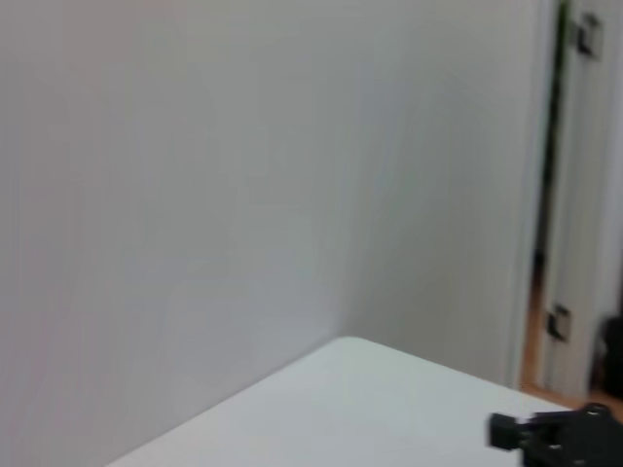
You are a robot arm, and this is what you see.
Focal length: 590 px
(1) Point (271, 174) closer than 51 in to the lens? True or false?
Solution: True.
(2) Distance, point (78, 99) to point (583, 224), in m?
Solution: 1.688
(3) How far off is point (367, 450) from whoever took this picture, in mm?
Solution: 512
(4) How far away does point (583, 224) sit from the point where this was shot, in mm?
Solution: 1780
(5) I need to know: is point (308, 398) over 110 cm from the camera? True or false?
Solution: False.
